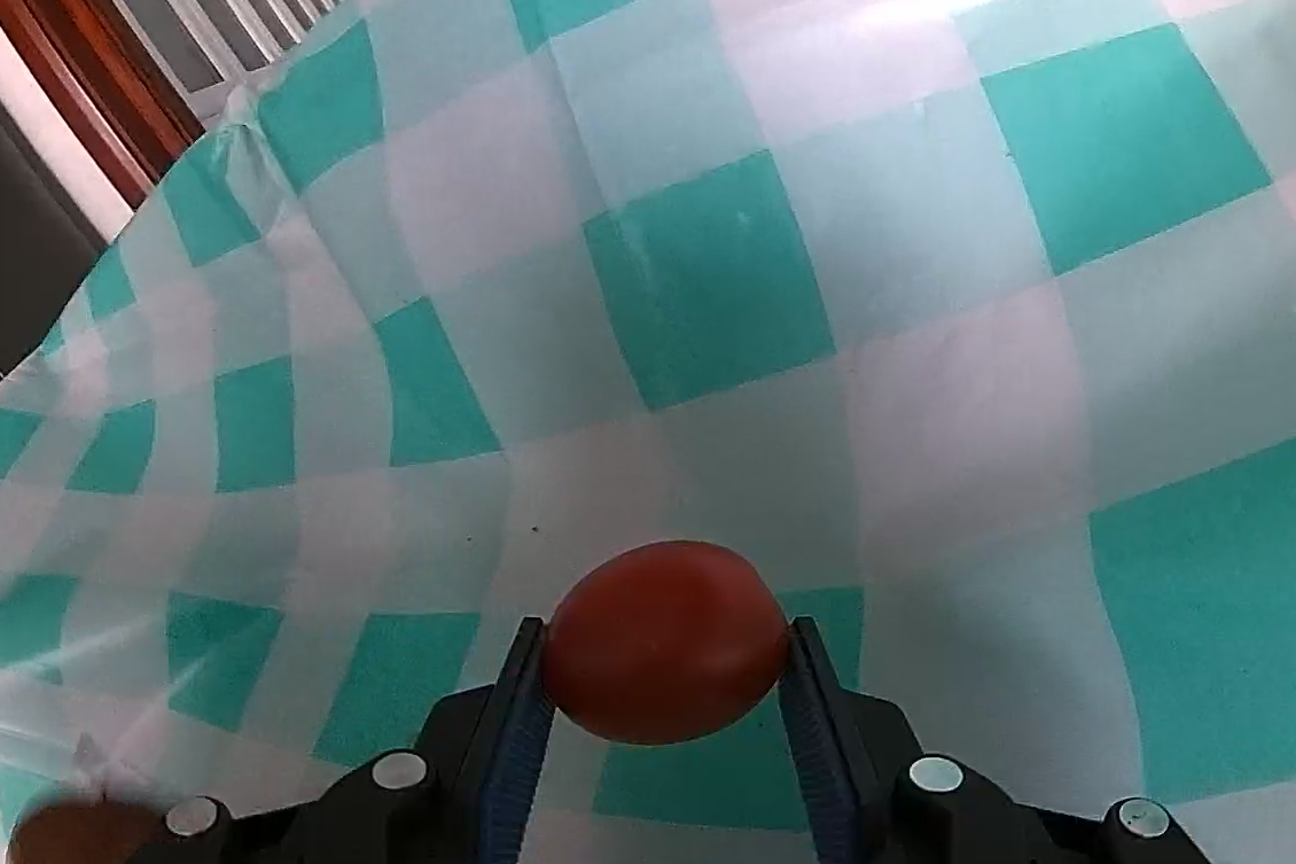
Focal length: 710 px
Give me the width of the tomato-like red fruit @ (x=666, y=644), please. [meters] 0.039 meters
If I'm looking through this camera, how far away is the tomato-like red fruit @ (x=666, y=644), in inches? 4.1 inches
